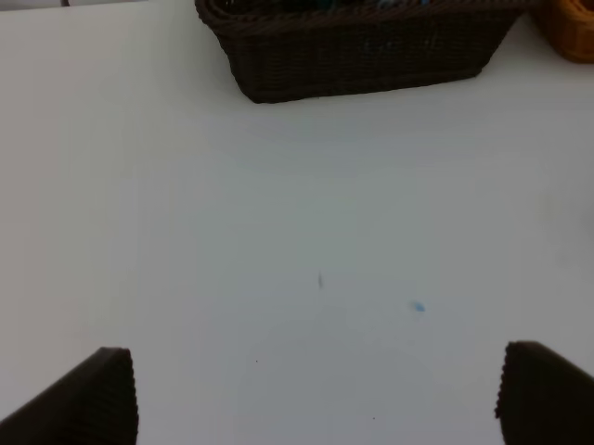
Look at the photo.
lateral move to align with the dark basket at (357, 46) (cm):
right by 5
